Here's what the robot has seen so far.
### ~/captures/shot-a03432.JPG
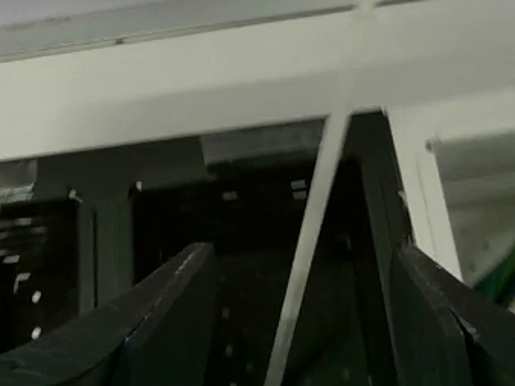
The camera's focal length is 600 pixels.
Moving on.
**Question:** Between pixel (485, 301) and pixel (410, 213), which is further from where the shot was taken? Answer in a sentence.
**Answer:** Comparing pixel (410, 213) with pixel (485, 301), the object at greater depth is pixel (410, 213).

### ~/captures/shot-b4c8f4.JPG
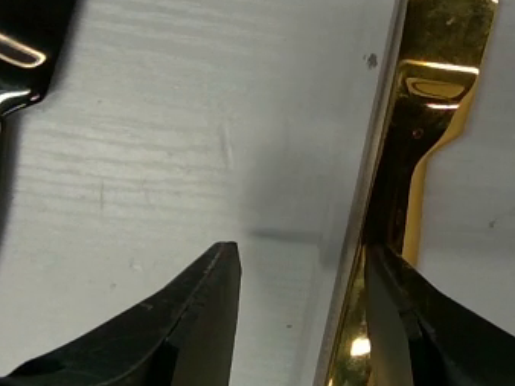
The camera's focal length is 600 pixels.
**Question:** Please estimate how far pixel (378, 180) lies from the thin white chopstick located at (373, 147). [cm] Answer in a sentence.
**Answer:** Taking depth into account, pixel (378, 180) and the thin white chopstick located at (373, 147) are 0.9 cm apart.

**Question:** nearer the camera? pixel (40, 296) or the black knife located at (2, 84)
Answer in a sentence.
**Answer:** Comparing pixel (40, 296) with the black knife located at (2, 84), the nearer to the camera is the black knife located at (2, 84).

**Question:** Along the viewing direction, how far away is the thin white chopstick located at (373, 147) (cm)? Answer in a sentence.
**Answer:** Along the camera's viewing axis, the thin white chopstick located at (373, 147) is 14.4 cm out.

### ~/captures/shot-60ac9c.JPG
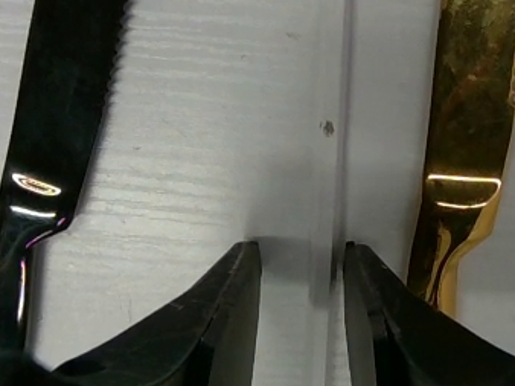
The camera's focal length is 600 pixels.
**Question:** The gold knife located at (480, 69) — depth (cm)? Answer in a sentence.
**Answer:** The image puts the gold knife located at (480, 69) at a depth of 12.4 cm.

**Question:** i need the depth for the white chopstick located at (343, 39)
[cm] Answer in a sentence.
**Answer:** Judging by eye, the white chopstick located at (343, 39) is 12.8 cm from the camera.

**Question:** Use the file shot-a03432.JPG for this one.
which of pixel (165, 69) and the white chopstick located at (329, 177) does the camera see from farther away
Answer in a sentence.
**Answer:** Depth comparison of pixel (165, 69) and the white chopstick located at (329, 177): the farther is pixel (165, 69).

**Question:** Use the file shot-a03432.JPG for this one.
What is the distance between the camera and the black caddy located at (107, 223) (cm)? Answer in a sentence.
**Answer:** From where the picture was taken, the black caddy located at (107, 223) is about 19.5 cm away.

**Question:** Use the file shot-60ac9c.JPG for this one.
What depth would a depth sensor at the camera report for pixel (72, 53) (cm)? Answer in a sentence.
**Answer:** Pixel (72, 53) lies at roughly 13.4 cm from the camera.

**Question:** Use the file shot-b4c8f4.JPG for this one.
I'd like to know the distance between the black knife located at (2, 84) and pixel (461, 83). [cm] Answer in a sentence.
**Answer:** The distance from the black knife located at (2, 84) to pixel (461, 83) is 10.9 cm.

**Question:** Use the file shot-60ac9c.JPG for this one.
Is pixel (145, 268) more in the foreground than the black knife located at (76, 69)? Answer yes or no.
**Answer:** no

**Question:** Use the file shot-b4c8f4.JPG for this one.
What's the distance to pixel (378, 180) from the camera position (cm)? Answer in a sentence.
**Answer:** The range from the camera to pixel (378, 180) is 14.7 cm.

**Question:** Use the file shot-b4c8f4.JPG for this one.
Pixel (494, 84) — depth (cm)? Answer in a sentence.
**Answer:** Seen from the camera, pixel (494, 84) lies at a depth of 13.4 cm.

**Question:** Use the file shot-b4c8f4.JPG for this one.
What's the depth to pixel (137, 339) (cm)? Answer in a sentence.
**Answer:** The image puts pixel (137, 339) at a depth of 8.8 cm.

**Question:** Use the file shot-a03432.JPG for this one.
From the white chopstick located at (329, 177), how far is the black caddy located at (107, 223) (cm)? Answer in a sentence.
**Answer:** The distance from the white chopstick located at (329, 177) to the black caddy located at (107, 223) is 7.3 cm.

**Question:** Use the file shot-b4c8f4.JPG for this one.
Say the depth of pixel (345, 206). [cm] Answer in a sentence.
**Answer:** The distance from the camera to pixel (345, 206) is 15.3 cm.

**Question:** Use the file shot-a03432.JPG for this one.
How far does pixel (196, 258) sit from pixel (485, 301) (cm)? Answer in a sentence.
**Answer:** A string stretched from pixel (485, 301) to pixel (196, 258) would measure 6.3 cm.

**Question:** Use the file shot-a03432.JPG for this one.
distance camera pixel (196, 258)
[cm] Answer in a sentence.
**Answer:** The image puts pixel (196, 258) at a depth of 13.5 cm.

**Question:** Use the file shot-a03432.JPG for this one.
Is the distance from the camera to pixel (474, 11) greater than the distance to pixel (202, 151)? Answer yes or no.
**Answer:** yes

